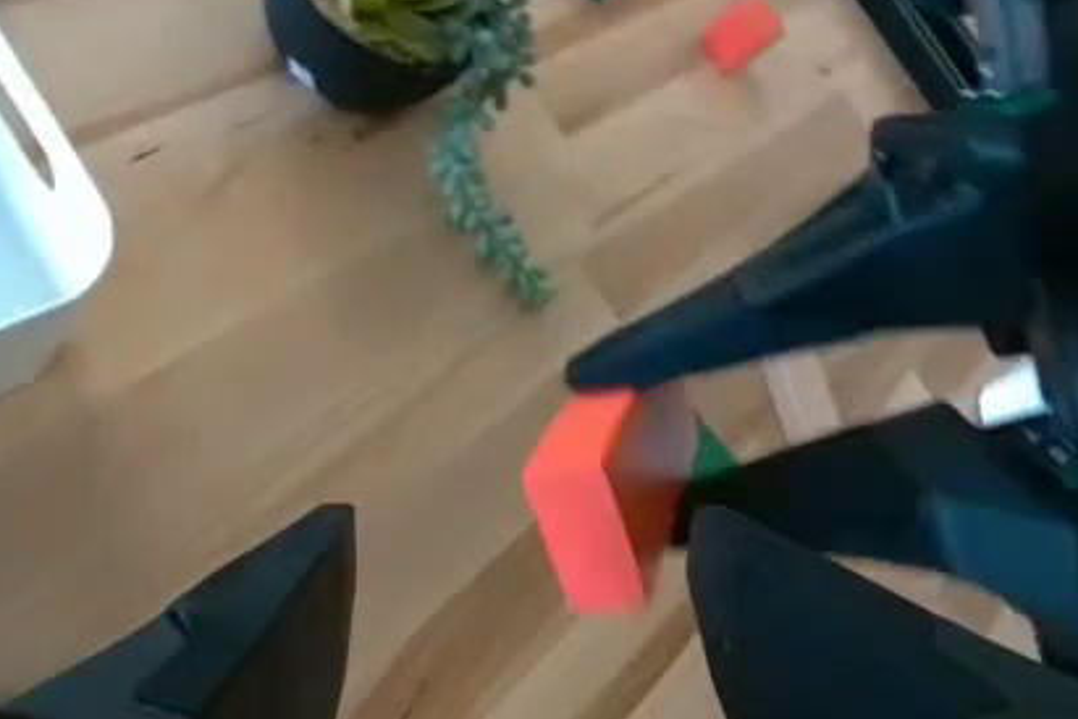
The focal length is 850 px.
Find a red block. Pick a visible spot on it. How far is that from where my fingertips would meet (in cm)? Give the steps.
Where the fingertips would meet: at (538, 550), depth ≈ 11.0 cm
Red block: at (743, 35), depth ≈ 50.3 cm
Forward = object depth - fingertip depth = 50.3 - 11.0 = 39.3 cm
Right of the fingertips ≈ 15.9 cm
Down from the fingertips ≈ -23.7 cm
Total distance = √(forward² + right² + down²) = √(39.3² + 15.9² + (-23.7)²) = 48.6 cm
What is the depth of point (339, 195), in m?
0.36
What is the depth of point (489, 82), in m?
0.35
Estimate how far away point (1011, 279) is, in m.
0.12
